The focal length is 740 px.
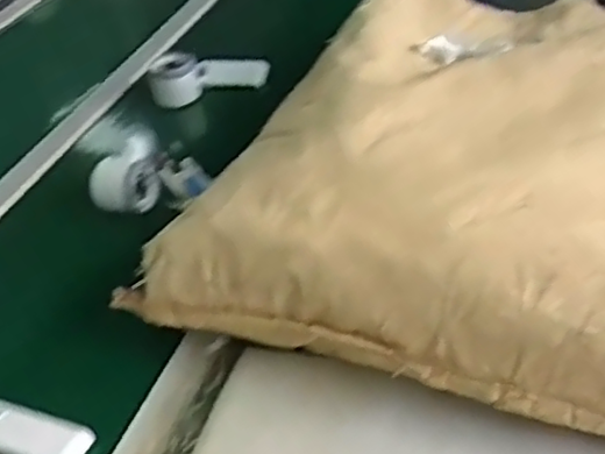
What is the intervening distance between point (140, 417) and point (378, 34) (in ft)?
1.522

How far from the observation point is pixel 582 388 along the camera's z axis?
1.640 feet

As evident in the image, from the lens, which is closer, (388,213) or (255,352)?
(388,213)

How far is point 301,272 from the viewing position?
1.797ft

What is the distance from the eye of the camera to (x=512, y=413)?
1.677ft

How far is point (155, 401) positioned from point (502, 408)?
0.284 metres

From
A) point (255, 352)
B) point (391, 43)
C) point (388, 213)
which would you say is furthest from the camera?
point (391, 43)

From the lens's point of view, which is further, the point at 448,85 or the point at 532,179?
the point at 448,85

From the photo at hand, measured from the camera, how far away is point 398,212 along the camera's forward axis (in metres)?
0.559

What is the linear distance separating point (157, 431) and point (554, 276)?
326 mm

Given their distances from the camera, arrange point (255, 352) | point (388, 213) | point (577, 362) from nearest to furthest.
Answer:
point (577, 362) < point (388, 213) < point (255, 352)

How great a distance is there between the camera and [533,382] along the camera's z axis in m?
0.512

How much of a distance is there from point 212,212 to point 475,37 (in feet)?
1.698

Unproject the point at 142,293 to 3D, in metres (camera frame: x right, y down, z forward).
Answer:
(-0.137, 0.058, 0.628)

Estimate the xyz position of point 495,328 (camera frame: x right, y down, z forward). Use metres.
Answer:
(0.134, 0.072, 0.505)

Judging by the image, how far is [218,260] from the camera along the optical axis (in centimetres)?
58.2

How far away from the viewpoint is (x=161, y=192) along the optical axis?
84.7cm

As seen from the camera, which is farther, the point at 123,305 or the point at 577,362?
the point at 123,305

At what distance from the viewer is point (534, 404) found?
1.665 ft

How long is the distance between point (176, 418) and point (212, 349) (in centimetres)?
8.1

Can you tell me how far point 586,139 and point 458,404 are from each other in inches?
9.05

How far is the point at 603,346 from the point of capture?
0.485m

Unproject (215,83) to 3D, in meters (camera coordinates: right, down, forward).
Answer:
(-0.117, -0.191, 1.026)
